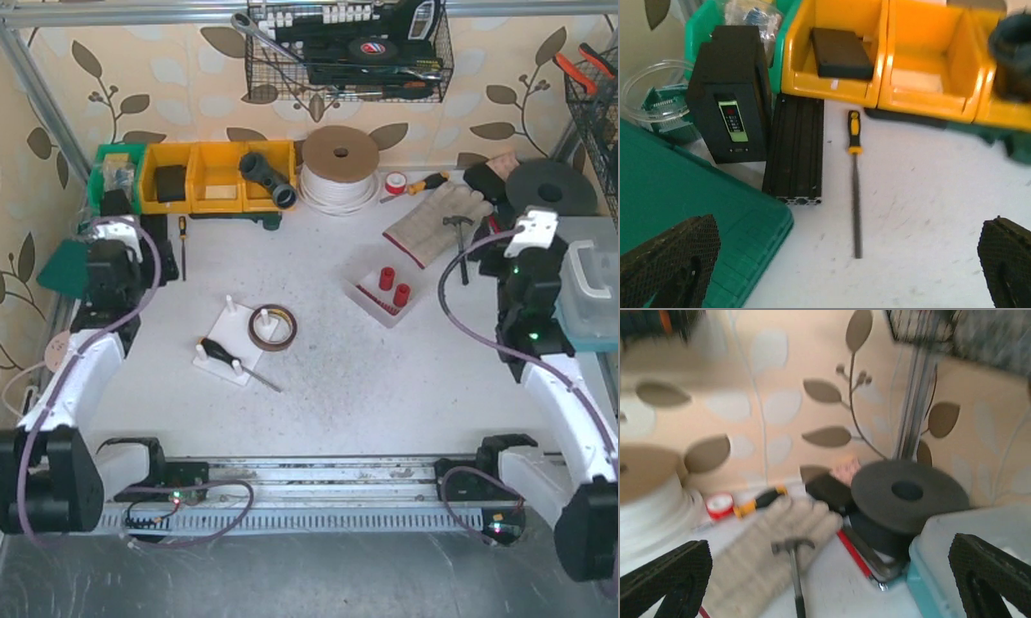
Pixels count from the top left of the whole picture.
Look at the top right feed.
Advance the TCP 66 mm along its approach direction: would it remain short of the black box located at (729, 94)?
Yes
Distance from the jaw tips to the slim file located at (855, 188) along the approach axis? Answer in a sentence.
Measured along the approach axis, the fingertips are short of the slim file located at (855, 188) by 188 mm.
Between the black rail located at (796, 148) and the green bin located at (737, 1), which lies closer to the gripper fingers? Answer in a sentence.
For the black rail located at (796, 148) versus the green bin located at (737, 1), the item nearer the tool tip is the black rail.
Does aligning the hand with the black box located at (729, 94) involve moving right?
No
